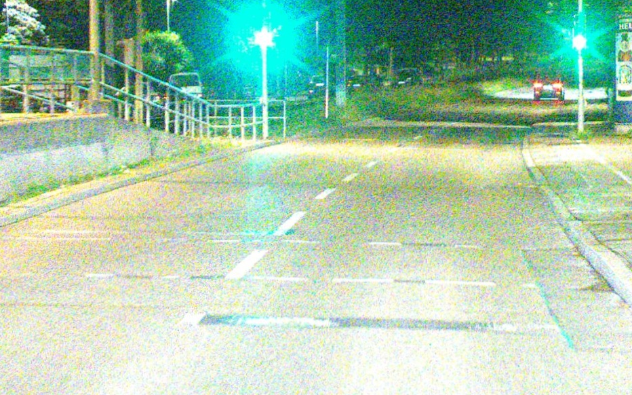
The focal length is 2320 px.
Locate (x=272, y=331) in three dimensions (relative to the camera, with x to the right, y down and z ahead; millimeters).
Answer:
(-263, 818, 14362)

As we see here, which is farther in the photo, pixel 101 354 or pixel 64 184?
pixel 64 184

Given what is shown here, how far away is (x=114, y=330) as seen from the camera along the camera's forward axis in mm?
14311

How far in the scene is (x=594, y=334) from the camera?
1453 cm

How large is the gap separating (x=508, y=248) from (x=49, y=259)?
475 centimetres

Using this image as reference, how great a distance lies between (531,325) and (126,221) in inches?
416

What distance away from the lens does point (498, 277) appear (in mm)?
18562

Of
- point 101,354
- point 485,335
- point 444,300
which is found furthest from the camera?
point 444,300

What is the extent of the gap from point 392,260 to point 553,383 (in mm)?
7886

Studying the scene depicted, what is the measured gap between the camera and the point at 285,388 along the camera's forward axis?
1181 centimetres

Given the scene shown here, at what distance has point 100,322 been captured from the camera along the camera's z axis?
14960 millimetres

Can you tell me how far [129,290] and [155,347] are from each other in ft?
11.7

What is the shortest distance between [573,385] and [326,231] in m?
11.9

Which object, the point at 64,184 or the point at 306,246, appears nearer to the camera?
the point at 306,246

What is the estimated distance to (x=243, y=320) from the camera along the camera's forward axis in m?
14.9

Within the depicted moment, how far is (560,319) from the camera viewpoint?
607 inches

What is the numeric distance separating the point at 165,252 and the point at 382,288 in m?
3.84

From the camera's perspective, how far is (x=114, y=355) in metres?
13.1

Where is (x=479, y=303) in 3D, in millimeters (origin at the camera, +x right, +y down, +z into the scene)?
(1144, 742, 16311)

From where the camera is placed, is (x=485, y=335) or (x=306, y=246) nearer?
(x=485, y=335)

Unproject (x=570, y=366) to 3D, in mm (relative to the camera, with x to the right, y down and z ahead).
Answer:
(1406, 928, 12826)

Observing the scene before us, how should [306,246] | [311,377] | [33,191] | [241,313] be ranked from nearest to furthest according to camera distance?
[311,377] < [241,313] < [306,246] < [33,191]

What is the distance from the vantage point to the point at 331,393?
452 inches
